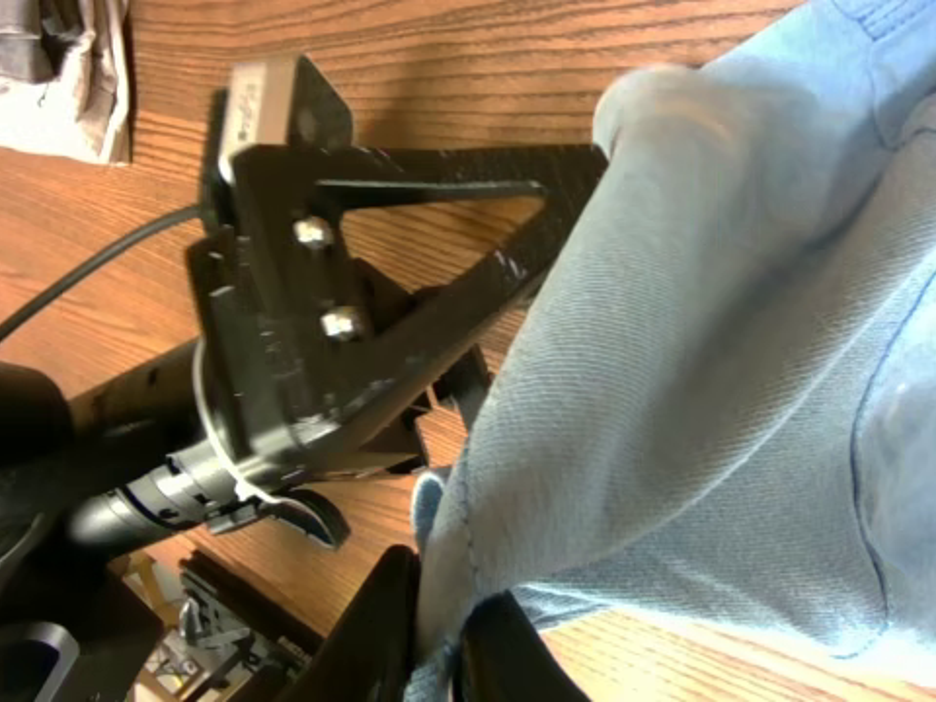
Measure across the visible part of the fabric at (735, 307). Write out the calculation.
Real size ≈ 18.5 cm
Opposite edges: (735, 51), (735, 624)
Size in pixels = 624 - 51 = 573 px
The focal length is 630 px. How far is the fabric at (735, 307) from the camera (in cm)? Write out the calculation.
Distance = focal length * real size / size in pixels = 630 * 18.5 / 573 = 20.3 cm
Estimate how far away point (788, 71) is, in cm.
19.0
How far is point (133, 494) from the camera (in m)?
0.183
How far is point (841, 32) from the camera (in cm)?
18.3
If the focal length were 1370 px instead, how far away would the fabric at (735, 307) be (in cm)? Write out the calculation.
Distance = focal length * real size / size in pixels = 1370 * 18.5 / 573 = 44.2 cm
